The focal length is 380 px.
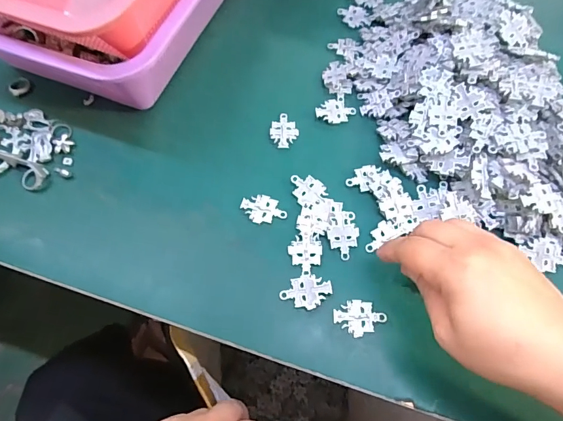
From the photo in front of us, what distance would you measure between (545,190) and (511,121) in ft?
0.202

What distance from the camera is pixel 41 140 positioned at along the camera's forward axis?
345mm

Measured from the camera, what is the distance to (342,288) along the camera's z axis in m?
0.293

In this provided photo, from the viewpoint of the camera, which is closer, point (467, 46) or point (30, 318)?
point (467, 46)

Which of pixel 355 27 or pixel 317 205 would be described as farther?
pixel 355 27

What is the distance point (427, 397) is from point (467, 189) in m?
0.166

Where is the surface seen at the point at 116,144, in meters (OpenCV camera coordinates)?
(-0.151, -0.061, 0.351)

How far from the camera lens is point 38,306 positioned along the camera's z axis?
1020mm

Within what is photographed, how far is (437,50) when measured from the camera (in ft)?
1.144

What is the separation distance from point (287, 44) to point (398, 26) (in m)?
0.114

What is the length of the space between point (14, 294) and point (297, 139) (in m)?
0.977

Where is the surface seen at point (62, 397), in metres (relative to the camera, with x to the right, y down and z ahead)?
(-0.246, 0.210, 0.431)

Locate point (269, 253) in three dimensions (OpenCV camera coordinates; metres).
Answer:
(-0.010, 0.034, 0.304)

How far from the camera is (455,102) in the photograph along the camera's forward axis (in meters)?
0.323

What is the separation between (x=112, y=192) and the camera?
330 millimetres

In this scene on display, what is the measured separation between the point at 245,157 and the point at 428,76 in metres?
0.178

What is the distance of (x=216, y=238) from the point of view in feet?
1.019

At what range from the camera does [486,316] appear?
197 mm

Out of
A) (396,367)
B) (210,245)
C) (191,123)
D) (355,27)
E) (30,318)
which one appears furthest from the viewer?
(30,318)

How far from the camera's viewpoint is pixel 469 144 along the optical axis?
31.2 cm

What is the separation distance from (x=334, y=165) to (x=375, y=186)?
4.1cm

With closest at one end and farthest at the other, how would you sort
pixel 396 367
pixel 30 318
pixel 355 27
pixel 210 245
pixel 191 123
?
pixel 396 367 < pixel 210 245 < pixel 191 123 < pixel 355 27 < pixel 30 318

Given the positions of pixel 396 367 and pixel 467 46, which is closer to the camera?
pixel 396 367
